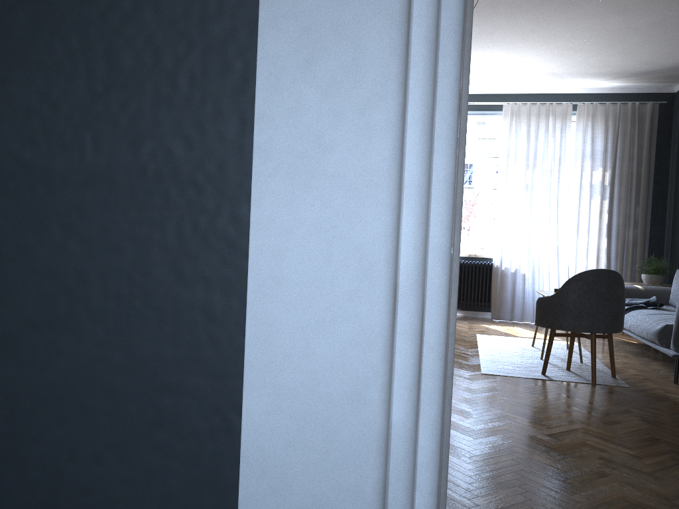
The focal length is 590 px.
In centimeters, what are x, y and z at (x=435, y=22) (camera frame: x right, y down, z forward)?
(5, -13, 31)

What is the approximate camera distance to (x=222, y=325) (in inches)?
13.7

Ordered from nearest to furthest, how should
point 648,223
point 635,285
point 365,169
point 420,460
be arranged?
point 365,169
point 420,460
point 635,285
point 648,223

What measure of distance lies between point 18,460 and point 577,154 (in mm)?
7783

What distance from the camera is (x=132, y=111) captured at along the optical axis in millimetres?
357

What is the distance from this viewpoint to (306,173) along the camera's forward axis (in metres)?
0.30

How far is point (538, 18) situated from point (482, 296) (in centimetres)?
353

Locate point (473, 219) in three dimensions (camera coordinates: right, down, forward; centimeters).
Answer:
(183, -60, 799)

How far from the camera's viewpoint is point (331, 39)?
300 mm

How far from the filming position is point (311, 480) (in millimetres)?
308

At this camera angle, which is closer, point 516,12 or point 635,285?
point 516,12

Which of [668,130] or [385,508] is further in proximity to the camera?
[668,130]

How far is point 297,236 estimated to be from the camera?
0.31 m

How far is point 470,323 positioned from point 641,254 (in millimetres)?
2260

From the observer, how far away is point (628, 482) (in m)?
2.36

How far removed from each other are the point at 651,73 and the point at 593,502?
6.09m

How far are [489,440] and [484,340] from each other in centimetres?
310

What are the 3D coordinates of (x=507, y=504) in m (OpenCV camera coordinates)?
(0.60, 0.86, 2.10)

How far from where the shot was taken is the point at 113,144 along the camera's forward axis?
0.36m

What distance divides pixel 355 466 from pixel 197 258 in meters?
0.15

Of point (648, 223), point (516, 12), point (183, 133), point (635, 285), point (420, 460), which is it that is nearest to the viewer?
point (420, 460)

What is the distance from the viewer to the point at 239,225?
13.6 inches

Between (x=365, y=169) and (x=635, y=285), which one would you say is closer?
(x=365, y=169)
